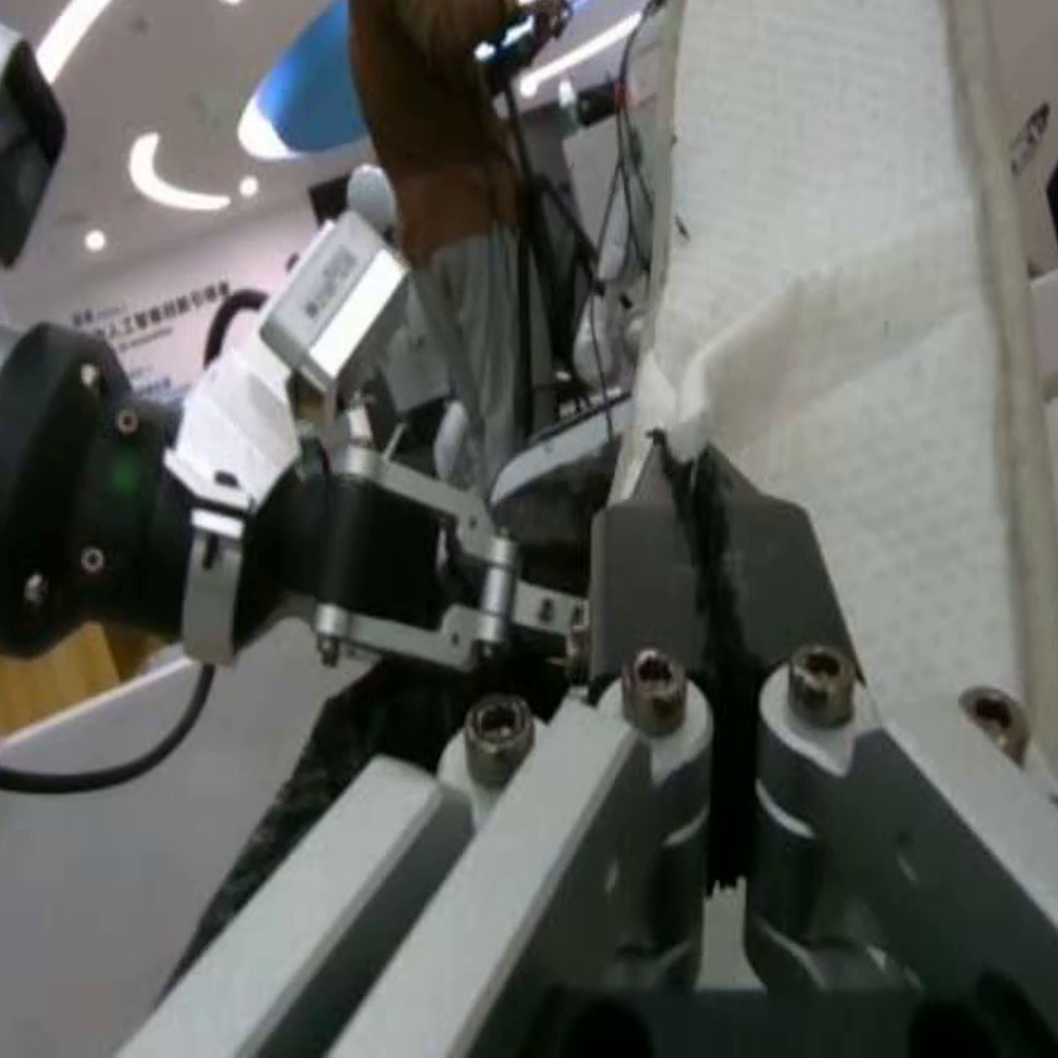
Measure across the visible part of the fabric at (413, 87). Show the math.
Actual size ≈ 29.0 cm
Edges: (357, 91), (484, 83)
Apparent size = √((484 - 357)² + (91 - 83)²) = 127 px
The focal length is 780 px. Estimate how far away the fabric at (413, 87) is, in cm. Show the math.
Distance from the camera = focal length · actual size / apparent size = 780 · 29.0 / 127 = 178.1 cm
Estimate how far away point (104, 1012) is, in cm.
49.8
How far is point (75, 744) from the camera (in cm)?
49.5
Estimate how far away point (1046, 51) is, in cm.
147.5
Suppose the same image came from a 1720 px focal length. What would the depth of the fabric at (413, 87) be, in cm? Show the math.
Distance from the camera = focal length · actual size / apparent size = 1720 · 29.0 / 127 = 392.8 cm
